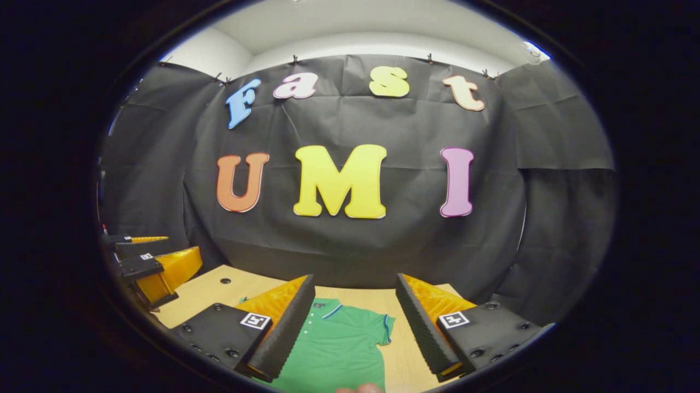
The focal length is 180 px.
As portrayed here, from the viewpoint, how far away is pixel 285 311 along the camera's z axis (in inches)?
3.12

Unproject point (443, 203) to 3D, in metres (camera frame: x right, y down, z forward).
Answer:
(0.349, 0.012, 0.603)

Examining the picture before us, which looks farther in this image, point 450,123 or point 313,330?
point 450,123

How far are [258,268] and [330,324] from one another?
0.469 m

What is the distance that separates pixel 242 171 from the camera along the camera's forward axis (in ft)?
2.232

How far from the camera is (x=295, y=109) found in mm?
685

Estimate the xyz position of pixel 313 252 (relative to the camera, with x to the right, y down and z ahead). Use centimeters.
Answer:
(-15.1, 23.1, 65.7)

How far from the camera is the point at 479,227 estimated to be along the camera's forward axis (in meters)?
0.583

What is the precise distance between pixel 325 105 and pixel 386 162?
41.0cm

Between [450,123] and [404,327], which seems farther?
[450,123]

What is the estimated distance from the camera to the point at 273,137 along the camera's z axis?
688mm

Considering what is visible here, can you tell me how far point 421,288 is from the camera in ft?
0.355

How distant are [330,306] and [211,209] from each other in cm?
74.9

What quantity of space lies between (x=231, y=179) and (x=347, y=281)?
737 millimetres

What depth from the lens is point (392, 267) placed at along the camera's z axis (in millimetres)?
640

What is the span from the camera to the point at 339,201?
650 mm

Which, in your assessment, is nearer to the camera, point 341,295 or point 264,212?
point 341,295

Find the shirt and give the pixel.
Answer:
(339, 349)
